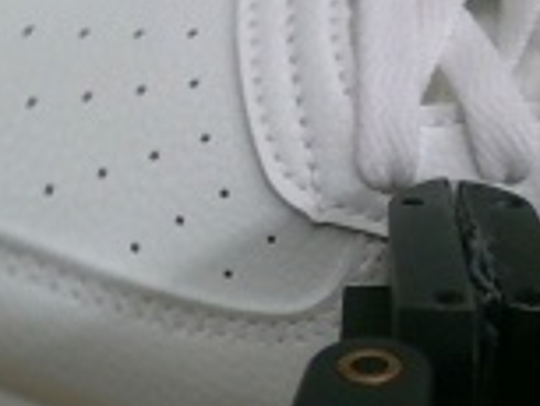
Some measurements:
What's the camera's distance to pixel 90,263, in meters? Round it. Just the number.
0.11
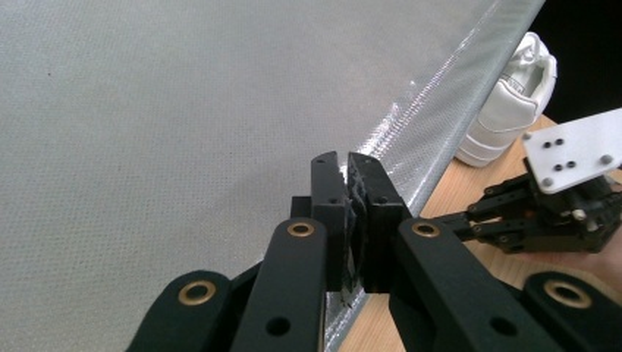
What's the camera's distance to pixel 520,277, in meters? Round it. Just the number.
0.33
